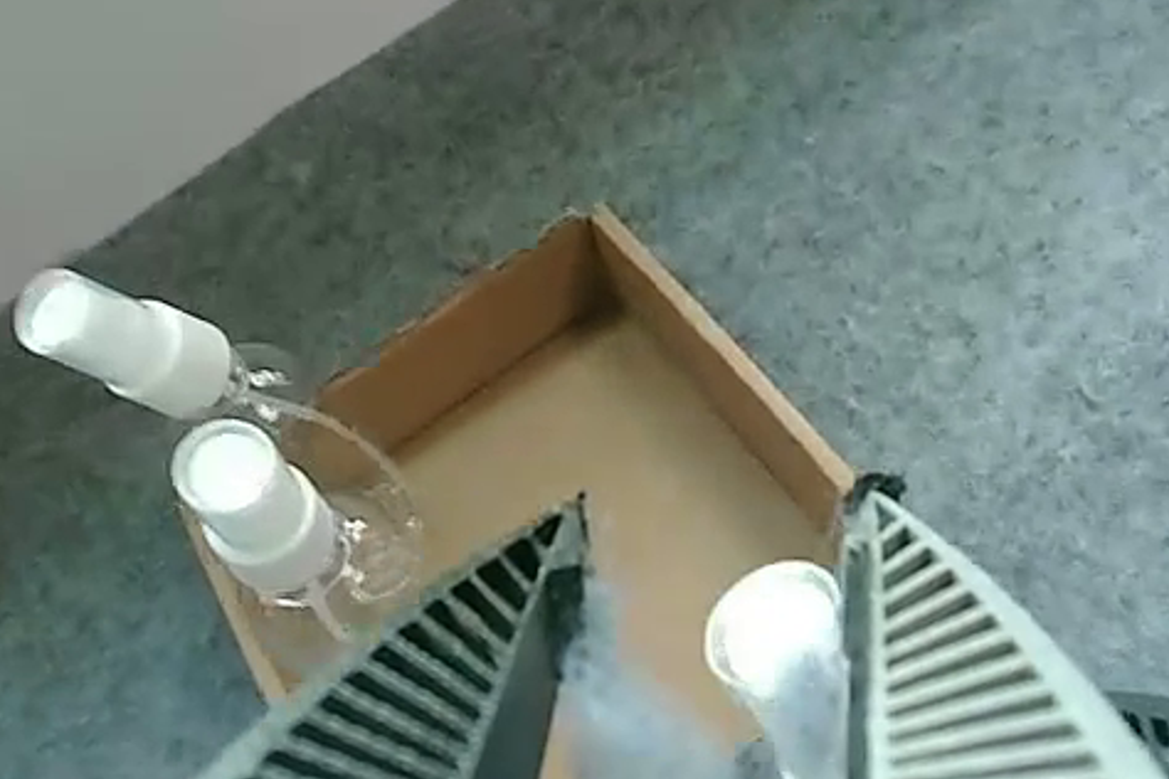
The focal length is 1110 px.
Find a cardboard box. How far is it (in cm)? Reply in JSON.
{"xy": [570, 373], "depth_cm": 36.2}
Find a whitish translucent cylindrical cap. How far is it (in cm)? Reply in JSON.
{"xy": [154, 353], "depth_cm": 23.2}
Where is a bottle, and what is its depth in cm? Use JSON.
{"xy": [316, 553], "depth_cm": 22.2}
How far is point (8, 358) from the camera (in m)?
0.422
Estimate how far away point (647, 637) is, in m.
0.313
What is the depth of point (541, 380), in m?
0.363
